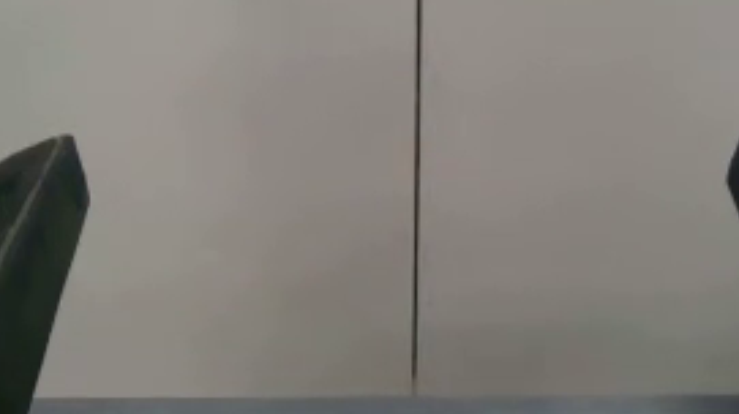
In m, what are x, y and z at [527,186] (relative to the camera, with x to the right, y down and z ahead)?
(0.104, -0.014, 0.591)

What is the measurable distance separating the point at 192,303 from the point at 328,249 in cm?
12.0

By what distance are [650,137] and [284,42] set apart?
23.8 centimetres

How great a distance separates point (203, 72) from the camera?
1.738 feet

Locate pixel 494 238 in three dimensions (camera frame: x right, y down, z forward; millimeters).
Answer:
(86, 22, 622)

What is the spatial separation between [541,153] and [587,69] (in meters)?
0.067

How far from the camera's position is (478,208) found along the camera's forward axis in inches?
23.72

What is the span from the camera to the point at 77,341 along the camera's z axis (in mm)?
699

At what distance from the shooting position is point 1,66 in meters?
0.527

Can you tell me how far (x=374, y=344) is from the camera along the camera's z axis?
70.1 cm

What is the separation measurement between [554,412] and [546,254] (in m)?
0.266

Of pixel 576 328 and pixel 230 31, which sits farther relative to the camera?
pixel 576 328

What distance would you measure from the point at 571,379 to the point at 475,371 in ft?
0.260

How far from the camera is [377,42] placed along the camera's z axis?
0.516 meters

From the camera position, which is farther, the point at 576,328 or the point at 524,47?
the point at 576,328

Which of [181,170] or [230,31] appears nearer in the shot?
[230,31]

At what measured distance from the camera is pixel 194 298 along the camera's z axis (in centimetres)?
66.4

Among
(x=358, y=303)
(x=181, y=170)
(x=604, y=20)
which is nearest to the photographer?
(x=604, y=20)

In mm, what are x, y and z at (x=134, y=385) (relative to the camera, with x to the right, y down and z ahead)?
(-198, 150, 735)

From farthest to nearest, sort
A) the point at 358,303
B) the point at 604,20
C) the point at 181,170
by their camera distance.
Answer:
the point at 358,303 > the point at 181,170 > the point at 604,20

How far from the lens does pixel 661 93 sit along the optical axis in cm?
54.1

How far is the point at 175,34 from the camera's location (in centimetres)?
51.2

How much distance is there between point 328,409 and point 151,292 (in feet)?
0.831
